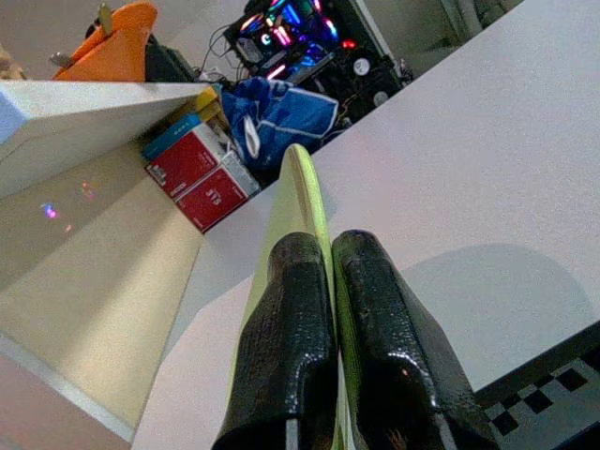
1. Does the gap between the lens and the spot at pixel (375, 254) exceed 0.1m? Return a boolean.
false
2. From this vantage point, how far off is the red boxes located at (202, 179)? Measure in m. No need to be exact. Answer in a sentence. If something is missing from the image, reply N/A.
From the viewpoint of this photo, the red boxes located at (202, 179) is 0.92m away.
